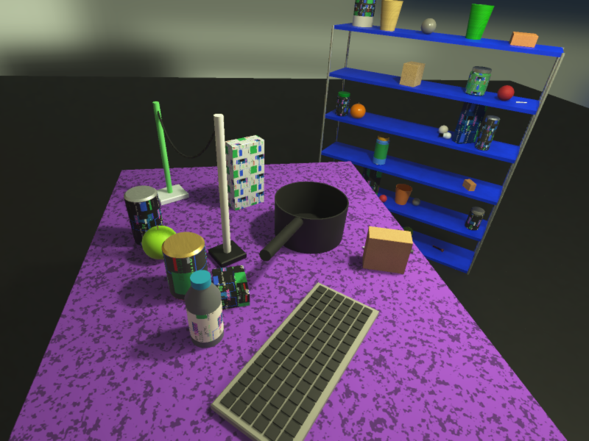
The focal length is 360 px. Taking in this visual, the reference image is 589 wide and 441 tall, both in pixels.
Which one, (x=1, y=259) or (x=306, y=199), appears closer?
(x=306, y=199)

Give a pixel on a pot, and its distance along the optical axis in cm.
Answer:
(309, 229), 76.5 cm

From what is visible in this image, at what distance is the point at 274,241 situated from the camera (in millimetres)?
640

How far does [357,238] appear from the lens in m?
0.86

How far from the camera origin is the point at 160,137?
34.36 inches

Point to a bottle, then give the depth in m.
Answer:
[204,310], 0.539 m

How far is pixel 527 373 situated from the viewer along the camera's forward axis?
1301 mm

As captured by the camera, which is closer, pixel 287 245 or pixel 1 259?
pixel 287 245

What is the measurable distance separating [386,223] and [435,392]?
1.491 feet

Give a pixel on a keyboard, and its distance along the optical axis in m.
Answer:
(296,367), 0.548 m

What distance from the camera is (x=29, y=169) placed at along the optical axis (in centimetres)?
237.2

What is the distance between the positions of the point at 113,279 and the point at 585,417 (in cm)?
149.0

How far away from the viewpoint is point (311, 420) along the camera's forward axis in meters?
0.49

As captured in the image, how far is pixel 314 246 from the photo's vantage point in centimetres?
79.2

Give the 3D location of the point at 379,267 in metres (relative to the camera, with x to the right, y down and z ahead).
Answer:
(0.181, 0.099, 0.764)

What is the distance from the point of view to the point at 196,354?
22.69 inches

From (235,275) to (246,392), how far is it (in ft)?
0.75

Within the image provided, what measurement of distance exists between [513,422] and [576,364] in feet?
3.73

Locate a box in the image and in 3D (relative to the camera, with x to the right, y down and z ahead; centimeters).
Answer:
[386,250], at (19.0, 6.1, 73.7)

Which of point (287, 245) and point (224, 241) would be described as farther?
point (287, 245)

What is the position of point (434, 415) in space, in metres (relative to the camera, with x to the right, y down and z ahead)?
(0.200, 0.281, 0.515)
